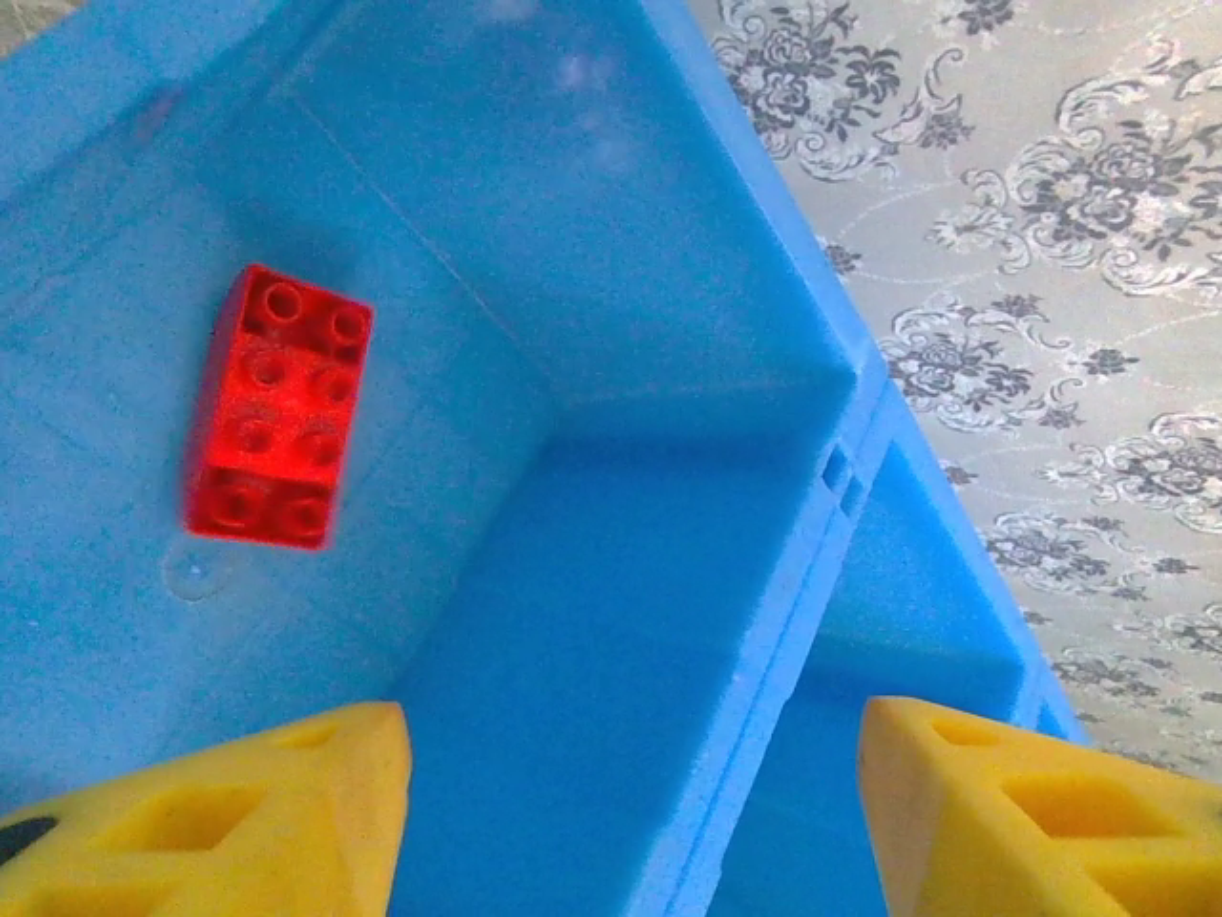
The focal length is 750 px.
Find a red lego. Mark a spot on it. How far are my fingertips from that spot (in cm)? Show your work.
Where the fingertips would meet: at (630, 741), depth ~ 9.3 cm
Red lego: at (279, 407), depth ~ 17.6 cm
Forward = object depth - fingertip depth = 17.6 - 9.3 = 8.3 cm
Right of the fingertips ~ -8.1 cm
Down from the fingertips ~ -4.7 cm
Total distance = sqrt(forward**2 + right**2 + down**2) = sqrt(8.3**2 + (-8.1)**2 + (-4.7)**2) = 12.5 cm
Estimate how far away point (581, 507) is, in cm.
21.7
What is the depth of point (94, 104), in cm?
7.9
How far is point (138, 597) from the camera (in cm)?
17.3
